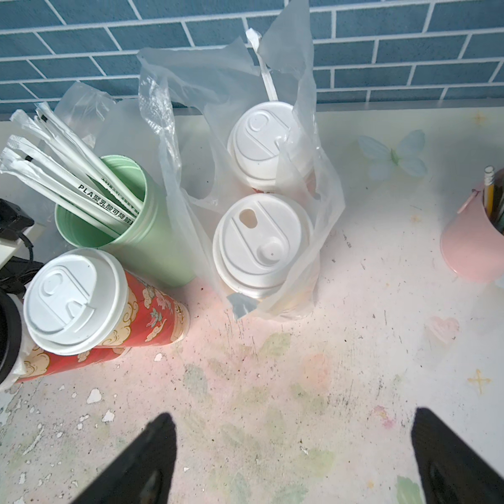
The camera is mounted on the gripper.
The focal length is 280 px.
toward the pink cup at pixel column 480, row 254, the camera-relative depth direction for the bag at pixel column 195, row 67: farther
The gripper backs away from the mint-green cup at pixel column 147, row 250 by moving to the right.
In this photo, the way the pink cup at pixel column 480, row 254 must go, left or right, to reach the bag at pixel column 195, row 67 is left.
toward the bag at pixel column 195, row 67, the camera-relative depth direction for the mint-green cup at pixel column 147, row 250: closer
